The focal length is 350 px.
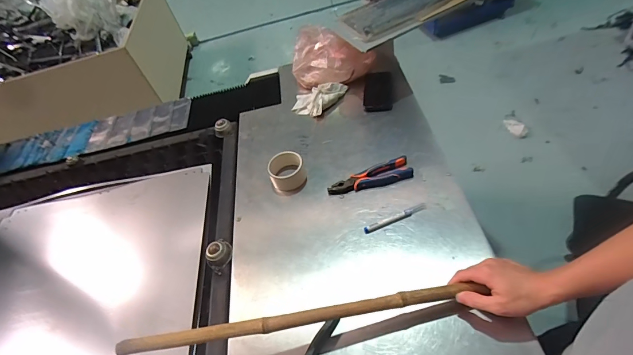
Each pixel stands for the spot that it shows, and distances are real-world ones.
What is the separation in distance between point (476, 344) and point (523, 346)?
7.0 centimetres

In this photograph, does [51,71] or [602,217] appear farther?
[51,71]

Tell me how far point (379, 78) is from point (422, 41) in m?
1.475

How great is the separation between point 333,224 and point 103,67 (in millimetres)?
1629

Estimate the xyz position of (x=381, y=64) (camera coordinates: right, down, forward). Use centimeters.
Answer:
(19.5, -33.8, 104.4)

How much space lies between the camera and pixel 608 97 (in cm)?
178.7

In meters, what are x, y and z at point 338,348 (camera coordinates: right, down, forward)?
(0.036, 0.289, 0.589)

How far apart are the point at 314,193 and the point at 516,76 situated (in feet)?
5.887

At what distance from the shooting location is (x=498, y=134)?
5.942ft

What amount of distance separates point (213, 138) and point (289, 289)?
1.760 feet

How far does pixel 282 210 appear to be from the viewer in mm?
801

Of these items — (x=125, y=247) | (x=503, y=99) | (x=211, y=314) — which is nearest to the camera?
(x=211, y=314)

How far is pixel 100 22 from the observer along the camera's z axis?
73.16 inches

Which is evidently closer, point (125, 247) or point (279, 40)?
point (125, 247)

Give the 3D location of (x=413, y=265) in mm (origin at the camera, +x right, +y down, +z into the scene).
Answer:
(189, 173, 681)

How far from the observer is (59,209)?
0.899m

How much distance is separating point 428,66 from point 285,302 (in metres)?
1.898

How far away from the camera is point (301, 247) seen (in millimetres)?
739

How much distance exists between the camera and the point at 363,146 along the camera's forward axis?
87.5 cm

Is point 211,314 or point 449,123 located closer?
point 211,314

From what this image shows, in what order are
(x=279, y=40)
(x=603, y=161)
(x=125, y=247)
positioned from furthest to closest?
(x=279, y=40)
(x=603, y=161)
(x=125, y=247)

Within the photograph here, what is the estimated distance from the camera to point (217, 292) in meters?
0.716

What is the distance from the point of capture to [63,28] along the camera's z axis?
1.820 metres
